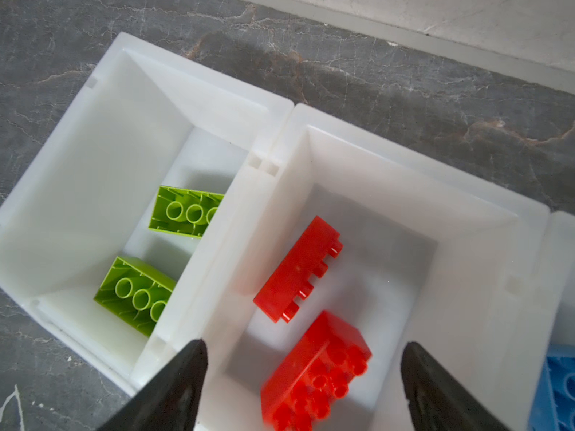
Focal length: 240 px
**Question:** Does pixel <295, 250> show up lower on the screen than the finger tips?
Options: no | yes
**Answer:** no

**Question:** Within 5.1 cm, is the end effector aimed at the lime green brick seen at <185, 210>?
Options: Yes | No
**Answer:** No

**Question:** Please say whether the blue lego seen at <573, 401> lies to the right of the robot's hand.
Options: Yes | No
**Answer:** Yes

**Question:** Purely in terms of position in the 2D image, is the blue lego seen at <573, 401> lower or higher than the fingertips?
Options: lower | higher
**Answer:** lower

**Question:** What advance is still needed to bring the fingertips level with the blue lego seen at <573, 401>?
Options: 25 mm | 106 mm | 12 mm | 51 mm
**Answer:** 12 mm

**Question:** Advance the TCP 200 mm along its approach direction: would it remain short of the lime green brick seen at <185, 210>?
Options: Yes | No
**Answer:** No

